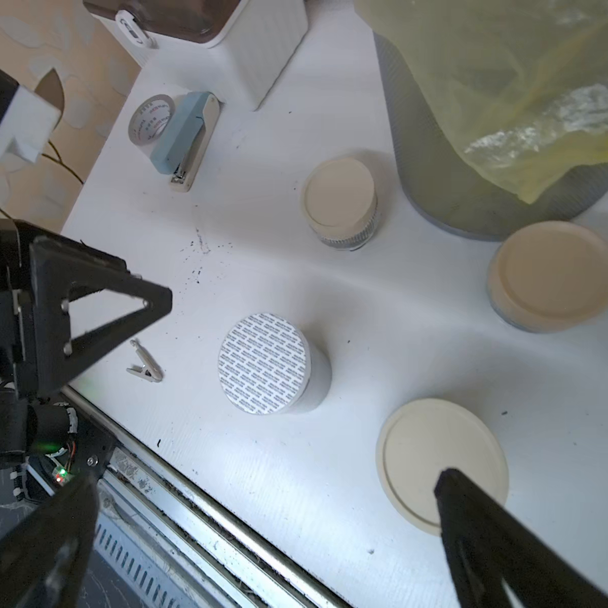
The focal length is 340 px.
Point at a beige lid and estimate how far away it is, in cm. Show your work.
Location: (339, 203)
Opposite edges: (331, 160), (346, 238)
Size in the image = √((346 - 331)² + (238 - 160)²) = 79 px
True size ≈ 8.3 cm
Distance = focal length × true size / size in the image = 340 × 8.3 / 79 = 35.7 cm
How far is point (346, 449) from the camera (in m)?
0.363
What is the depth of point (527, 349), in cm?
32.5
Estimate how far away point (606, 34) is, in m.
0.136
